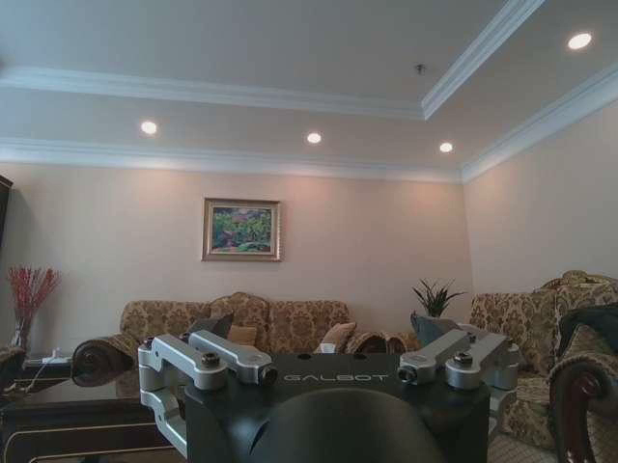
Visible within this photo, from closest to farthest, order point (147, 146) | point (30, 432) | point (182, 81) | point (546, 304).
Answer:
point (30, 432) < point (546, 304) < point (182, 81) < point (147, 146)

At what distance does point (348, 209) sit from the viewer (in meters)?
4.173

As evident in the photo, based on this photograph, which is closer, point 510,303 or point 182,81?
point 510,303

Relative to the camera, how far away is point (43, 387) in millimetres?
2537

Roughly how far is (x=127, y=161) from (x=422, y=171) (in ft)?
10.656

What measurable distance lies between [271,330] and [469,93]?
261.5 cm

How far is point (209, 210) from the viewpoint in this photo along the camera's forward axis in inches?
152.12

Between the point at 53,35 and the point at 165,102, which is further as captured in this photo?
the point at 165,102

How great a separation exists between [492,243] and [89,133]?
13.739 ft

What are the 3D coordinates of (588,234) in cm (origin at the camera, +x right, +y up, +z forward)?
(219.6, -0.3, 289.8)

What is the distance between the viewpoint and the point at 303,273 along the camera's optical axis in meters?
3.928

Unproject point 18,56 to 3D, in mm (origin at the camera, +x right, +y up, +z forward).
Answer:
(-2027, 1266, 2657)

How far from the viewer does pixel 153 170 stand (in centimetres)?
385.8

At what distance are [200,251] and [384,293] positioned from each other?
6.469 feet

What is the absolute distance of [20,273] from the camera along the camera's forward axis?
10.550 ft

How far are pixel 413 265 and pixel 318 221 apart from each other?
1171 millimetres

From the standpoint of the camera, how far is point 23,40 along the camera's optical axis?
8.222 ft

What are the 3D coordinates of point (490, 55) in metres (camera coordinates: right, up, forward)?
(1.260, 1.220, 2.547)

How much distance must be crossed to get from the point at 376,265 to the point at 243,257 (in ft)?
4.647

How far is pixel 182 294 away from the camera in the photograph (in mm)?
3655

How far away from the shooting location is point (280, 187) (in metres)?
4.081

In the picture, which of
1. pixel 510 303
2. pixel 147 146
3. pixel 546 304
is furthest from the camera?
pixel 147 146
